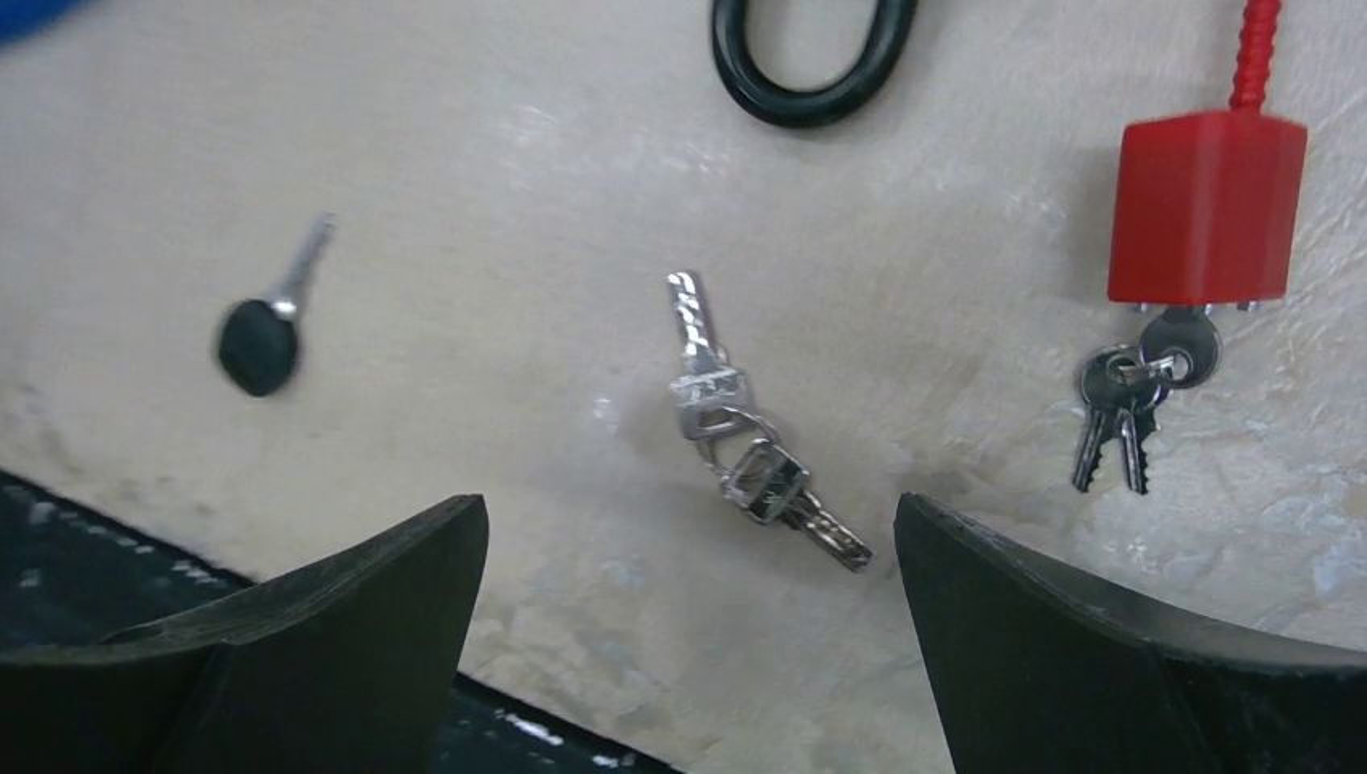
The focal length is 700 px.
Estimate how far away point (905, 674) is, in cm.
17.5
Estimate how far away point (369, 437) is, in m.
0.21
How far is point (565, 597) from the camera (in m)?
0.20
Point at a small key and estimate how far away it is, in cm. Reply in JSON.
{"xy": [710, 387], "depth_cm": 17.5}
